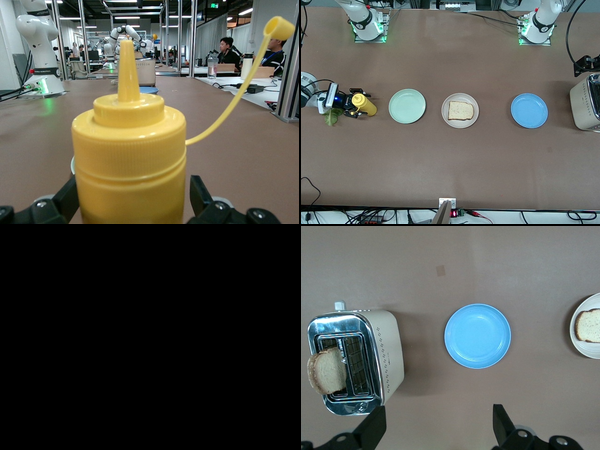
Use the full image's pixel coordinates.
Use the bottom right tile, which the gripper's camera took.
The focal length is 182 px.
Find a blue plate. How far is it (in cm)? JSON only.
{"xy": [477, 336], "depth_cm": 55.7}
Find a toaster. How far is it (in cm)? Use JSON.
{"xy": [389, 361], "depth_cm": 46.7}
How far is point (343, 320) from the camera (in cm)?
38.8
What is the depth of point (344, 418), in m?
0.643
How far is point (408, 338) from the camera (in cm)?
57.7
